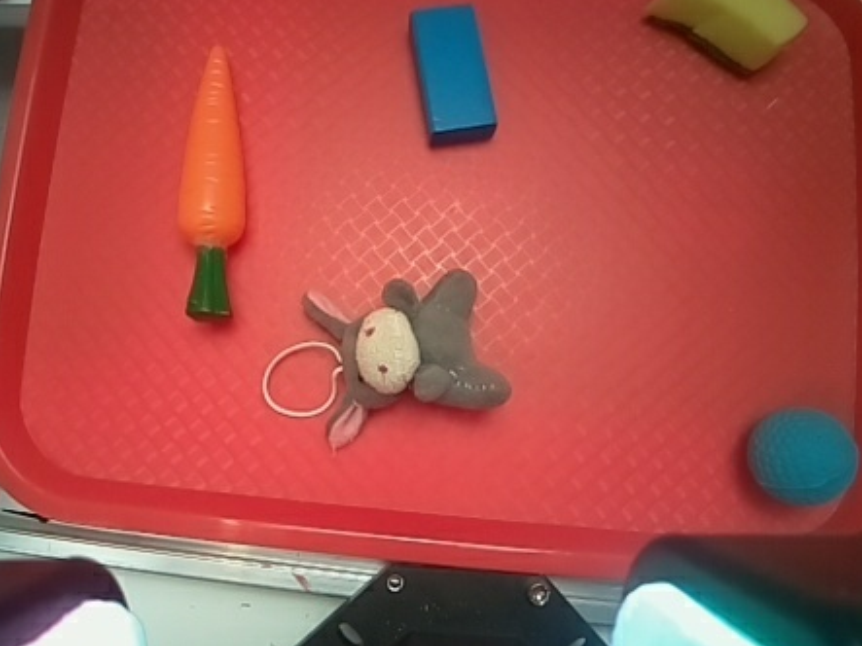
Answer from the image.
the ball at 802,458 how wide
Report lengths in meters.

~0.041 m

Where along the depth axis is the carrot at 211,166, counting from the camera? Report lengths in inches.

~10.7 in

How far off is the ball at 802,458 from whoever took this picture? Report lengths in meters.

~0.244 m

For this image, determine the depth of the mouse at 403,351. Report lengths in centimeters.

~24.1 cm

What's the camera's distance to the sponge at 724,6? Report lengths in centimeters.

~27.0 cm

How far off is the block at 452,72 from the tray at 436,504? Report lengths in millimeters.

~191 mm

